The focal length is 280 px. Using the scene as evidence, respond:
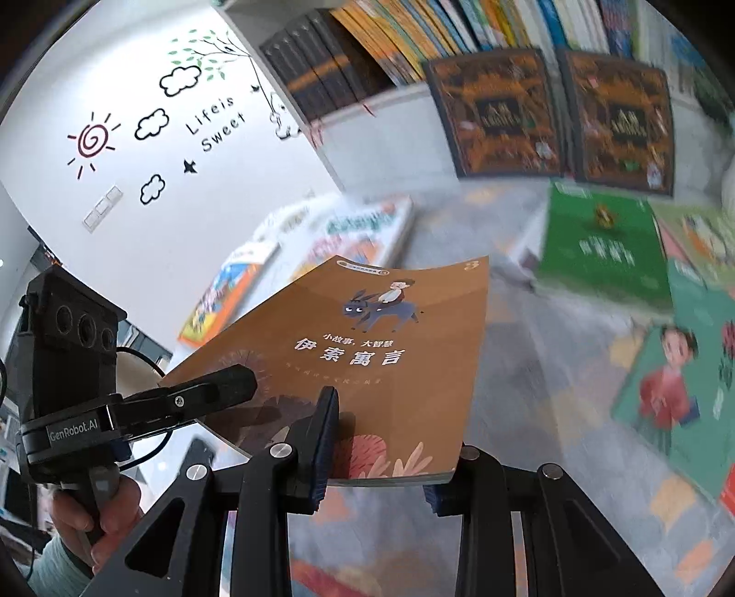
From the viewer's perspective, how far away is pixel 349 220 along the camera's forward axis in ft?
1.444

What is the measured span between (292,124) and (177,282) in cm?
138.9

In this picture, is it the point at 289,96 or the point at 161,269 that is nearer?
the point at 289,96

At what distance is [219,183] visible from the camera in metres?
1.307

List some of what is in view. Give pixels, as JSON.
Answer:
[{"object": "brown fable book", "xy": [368, 358]}]

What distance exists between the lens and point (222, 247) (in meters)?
1.399

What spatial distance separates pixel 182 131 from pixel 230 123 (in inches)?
13.39

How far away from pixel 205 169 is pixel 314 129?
1.184 meters

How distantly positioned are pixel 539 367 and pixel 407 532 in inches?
6.57

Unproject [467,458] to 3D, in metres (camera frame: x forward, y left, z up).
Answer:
(0.070, -0.027, -0.037)

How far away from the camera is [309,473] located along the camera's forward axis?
0.213ft

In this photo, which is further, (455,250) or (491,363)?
(455,250)

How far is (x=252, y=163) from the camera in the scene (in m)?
1.466

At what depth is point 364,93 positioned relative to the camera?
0.393m

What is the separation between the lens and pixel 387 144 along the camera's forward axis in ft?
1.537

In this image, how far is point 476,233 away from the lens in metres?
0.322

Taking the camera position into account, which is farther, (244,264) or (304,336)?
(244,264)

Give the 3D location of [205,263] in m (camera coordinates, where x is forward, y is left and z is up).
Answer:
(1.325, 0.887, 0.327)
